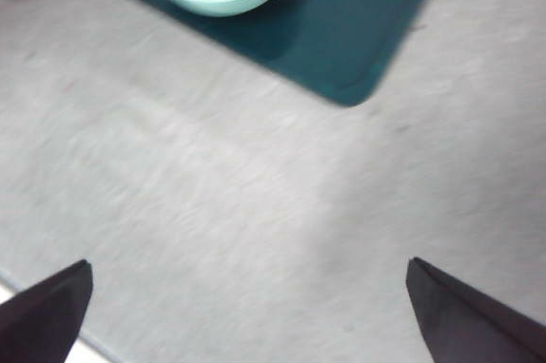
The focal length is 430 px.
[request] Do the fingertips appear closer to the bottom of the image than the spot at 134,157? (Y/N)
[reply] Y
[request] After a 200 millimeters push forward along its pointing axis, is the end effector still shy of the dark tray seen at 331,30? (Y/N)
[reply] Y
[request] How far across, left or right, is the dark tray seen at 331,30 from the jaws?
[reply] right: 64 millimeters
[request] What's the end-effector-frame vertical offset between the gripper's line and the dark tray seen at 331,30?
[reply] up: 52 millimeters
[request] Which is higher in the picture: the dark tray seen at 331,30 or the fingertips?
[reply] the dark tray seen at 331,30
